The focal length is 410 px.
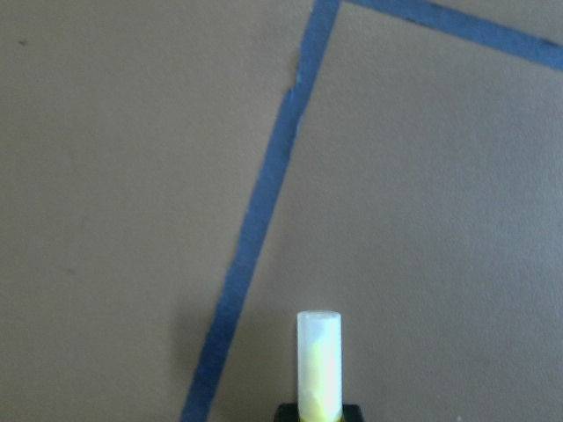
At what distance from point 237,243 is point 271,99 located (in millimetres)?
58

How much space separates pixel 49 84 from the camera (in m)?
0.16

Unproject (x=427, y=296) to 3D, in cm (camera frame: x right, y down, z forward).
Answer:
(5.6, 3.4, 15.8)

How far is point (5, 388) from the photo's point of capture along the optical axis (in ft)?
0.51

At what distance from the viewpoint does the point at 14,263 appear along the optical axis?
15.7 cm

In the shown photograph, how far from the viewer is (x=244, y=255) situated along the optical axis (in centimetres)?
15.8

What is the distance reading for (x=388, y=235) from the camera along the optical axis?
6.25 inches

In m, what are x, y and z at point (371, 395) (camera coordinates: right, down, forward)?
(0.034, 0.071, 0.156)

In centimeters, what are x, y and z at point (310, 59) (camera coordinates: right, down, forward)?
(1.1, -6.0, 16.2)

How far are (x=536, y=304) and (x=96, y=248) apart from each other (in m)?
0.17

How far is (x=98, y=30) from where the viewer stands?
6.38 inches

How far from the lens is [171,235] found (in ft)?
0.52

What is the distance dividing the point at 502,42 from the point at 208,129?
123 millimetres

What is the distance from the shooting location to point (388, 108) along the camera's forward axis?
0.16 meters

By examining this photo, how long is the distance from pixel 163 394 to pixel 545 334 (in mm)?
150

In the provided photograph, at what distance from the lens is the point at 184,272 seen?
158 mm

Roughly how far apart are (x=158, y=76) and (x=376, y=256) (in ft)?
0.37

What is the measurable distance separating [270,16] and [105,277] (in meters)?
0.12
